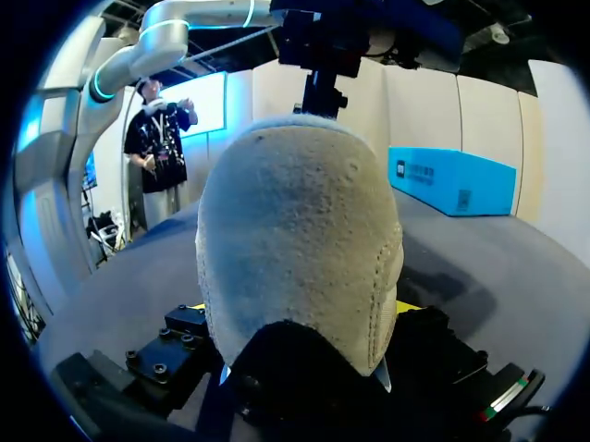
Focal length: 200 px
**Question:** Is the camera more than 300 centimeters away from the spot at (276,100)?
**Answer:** No.

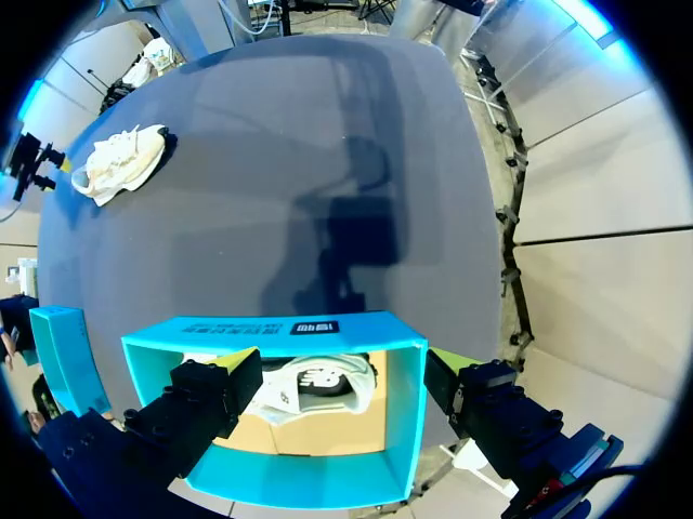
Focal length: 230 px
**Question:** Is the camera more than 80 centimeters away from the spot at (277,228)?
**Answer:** No.

